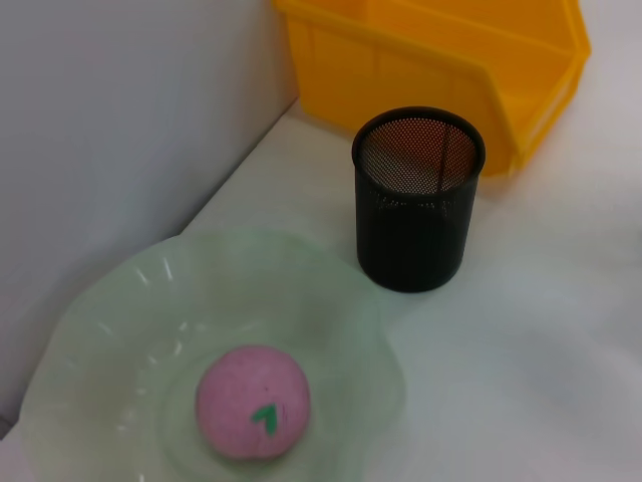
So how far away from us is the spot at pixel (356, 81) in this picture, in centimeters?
approx. 49.4 cm

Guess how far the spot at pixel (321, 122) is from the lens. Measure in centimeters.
approx. 56.6 cm

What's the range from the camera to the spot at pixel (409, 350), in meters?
approx. 0.415 m

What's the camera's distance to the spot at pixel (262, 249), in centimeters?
approx. 41.7 cm

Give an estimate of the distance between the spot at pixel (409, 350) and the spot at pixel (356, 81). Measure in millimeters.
approx. 221 mm

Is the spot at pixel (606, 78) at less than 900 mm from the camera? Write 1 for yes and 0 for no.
1

